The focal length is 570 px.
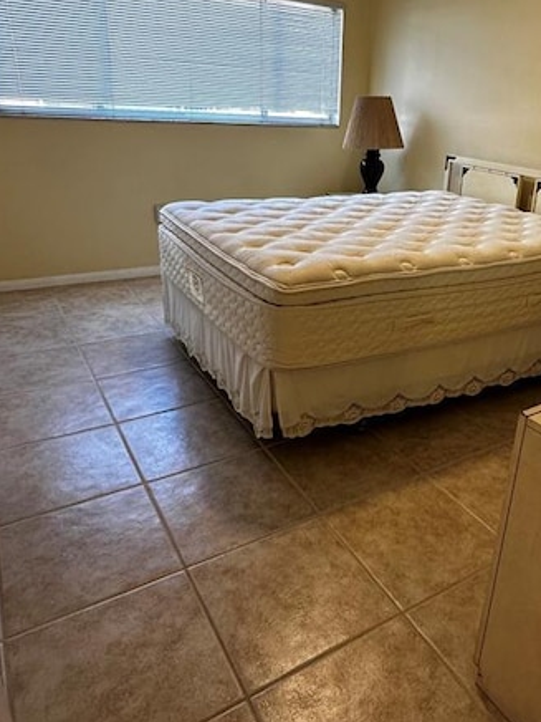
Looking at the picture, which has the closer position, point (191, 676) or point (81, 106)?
point (191, 676)

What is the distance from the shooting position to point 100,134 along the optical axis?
390 centimetres

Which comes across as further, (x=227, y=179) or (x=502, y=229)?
(x=227, y=179)

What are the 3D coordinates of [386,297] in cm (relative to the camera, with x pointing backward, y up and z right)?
(-209, 25, 45)

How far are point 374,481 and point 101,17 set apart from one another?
336 centimetres

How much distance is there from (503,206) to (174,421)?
234 cm

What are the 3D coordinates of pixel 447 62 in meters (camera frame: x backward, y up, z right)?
(-3.69, 2.12, 1.26)

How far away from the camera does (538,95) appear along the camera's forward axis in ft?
10.1

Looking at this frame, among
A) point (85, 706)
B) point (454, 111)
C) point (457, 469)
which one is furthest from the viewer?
point (454, 111)

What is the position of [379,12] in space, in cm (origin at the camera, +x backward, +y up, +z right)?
(-424, 279, 88)

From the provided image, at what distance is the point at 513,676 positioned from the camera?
1.23 m

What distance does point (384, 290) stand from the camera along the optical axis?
2078 millimetres

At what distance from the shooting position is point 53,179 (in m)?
3.90

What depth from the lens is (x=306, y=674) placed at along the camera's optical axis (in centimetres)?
144

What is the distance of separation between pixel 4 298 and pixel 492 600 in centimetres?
354

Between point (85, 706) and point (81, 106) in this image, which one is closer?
point (85, 706)

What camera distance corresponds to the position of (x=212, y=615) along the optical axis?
163 cm

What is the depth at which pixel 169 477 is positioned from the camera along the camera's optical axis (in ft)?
7.13

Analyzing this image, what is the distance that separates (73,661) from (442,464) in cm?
133

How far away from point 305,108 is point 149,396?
9.53 ft

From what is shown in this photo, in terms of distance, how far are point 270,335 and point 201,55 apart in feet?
9.42

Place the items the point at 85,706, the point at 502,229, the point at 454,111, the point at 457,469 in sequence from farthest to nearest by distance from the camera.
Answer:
the point at 454,111, the point at 502,229, the point at 457,469, the point at 85,706

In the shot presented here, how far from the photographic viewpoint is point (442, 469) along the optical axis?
2124mm
